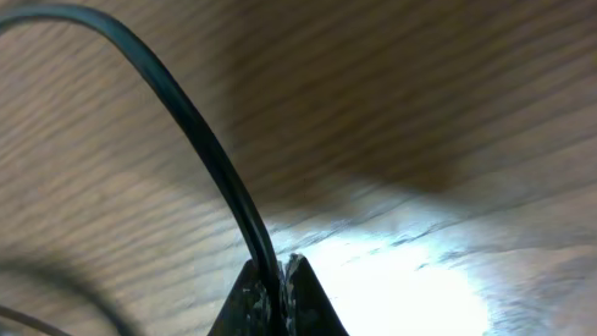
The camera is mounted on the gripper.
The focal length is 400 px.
[request] Length of the straight line joining point (228, 82) and point (281, 113)? Give it in cm.
[reply] 1.9 cm
[request] Length of the straight line joining point (224, 64) and point (534, 302)? Give it in cm.
[reply] 11.4 cm
[request] Length of the straight line joining point (244, 4) and point (539, 244)? Give it in cm.
[reply] 10.8 cm
[request] Depth estimate for point (281, 113), please. Give it in cm.
[reply] 11.8 cm
[request] What is the distance between the camera and point (117, 253)? Give it in cm.
[reply] 13.6 cm
[request] Range to point (539, 244)? Give it in cm.
[reply] 11.7 cm
